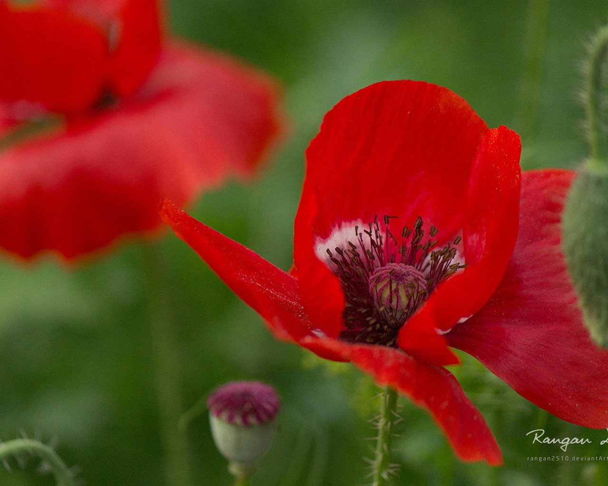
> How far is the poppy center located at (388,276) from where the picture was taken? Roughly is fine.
The range from the camera to the poppy center located at (388,276) is 218 mm.
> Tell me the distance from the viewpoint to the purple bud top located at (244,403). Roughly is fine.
The camera is separated from the purple bud top located at (244,403) by 233 mm.
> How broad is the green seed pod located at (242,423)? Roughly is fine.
From the image, the width of the green seed pod located at (242,423) is estimated at 12 mm.
